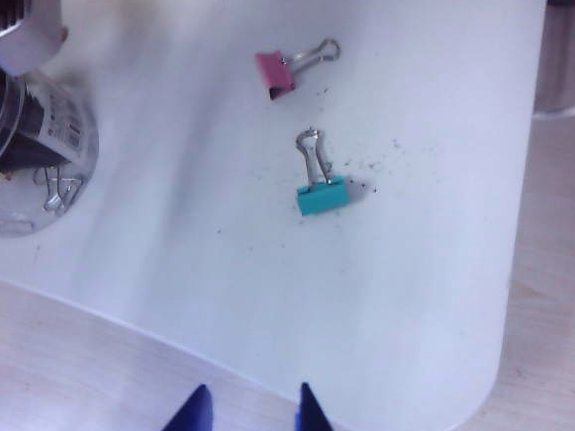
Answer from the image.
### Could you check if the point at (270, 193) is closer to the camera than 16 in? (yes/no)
Yes

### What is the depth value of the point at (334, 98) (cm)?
The camera is 25.5 cm from the point at (334, 98).

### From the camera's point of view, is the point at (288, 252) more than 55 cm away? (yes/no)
No

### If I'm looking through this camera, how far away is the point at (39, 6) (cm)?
Looks like 15.9 cm.

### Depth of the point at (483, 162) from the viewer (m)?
Roughly 0.227 m from the viewpoint.

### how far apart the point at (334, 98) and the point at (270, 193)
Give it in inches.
Straight line: 2.6 in.

